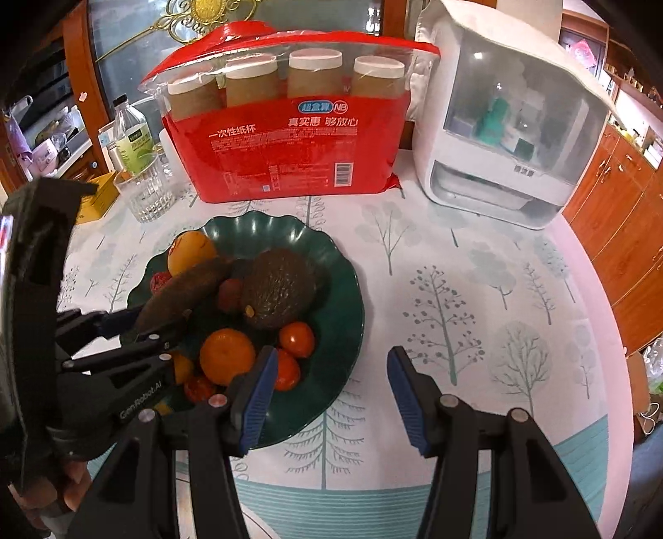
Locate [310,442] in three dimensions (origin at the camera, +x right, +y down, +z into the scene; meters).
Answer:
(-0.018, 0.124, 0.172)

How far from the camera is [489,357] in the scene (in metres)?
0.208

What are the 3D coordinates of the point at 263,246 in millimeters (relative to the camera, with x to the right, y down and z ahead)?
(-75, -42, 264)

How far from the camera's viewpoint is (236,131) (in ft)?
0.727

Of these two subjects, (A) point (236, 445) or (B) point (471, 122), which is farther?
(B) point (471, 122)

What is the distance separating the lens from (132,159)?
0.319 meters

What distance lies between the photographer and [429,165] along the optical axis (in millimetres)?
278

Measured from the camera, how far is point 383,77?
7.34 inches

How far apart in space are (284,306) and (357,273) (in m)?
0.103

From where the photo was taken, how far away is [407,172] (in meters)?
0.369

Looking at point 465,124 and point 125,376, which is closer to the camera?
point 125,376

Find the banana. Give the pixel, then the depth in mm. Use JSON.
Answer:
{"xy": [187, 290], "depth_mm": 178}

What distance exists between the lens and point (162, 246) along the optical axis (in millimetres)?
280

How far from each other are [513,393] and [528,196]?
269 millimetres

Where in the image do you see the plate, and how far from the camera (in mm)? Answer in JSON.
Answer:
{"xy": [344, 299], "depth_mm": 220}

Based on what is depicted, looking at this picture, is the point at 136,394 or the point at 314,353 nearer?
the point at 136,394

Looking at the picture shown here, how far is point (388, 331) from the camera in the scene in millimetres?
226

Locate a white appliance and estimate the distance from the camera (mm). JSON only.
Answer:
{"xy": [510, 125], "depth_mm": 206}

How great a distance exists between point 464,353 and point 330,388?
0.132 metres

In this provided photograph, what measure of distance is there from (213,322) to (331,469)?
0.545 feet
